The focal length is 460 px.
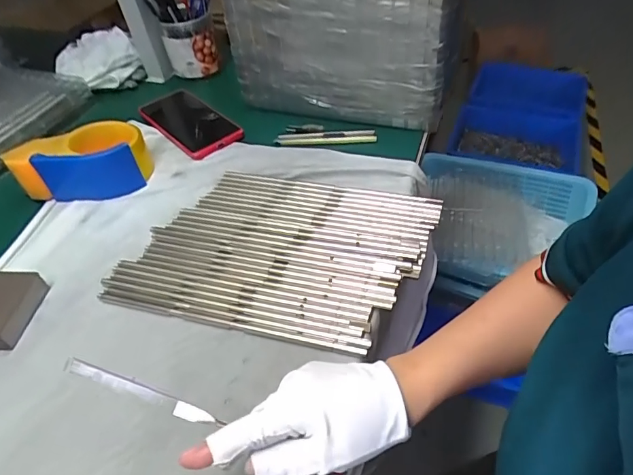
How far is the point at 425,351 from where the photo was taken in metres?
0.34

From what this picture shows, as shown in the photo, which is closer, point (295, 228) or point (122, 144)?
point (295, 228)

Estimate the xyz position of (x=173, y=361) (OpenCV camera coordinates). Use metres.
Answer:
(-0.117, 0.102, 0.389)

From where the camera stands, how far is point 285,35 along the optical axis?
533 mm

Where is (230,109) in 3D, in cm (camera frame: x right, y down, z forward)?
(-11.4, -17.2, 62.9)

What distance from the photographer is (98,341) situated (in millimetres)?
410

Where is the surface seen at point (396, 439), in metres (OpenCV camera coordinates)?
(0.052, 0.132, 0.295)

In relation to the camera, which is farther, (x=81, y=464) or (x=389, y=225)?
(x=389, y=225)

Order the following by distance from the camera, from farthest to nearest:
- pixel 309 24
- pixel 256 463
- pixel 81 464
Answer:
pixel 309 24
pixel 81 464
pixel 256 463

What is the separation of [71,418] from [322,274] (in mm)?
224

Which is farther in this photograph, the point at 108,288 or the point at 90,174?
the point at 90,174

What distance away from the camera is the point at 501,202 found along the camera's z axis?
87.0 cm

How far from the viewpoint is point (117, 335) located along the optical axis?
412 mm

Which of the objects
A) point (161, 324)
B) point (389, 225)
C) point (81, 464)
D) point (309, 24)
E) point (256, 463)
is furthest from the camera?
point (309, 24)

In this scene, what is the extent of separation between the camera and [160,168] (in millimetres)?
570

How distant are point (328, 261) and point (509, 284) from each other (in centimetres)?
16.3

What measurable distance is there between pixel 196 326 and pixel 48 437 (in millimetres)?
128

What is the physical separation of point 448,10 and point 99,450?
1.694ft

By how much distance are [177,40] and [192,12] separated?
45 mm

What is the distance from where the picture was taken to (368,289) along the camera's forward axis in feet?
1.34

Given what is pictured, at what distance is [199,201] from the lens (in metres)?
0.52

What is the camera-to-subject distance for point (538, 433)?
9.58 inches

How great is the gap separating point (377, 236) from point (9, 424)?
33.3 centimetres
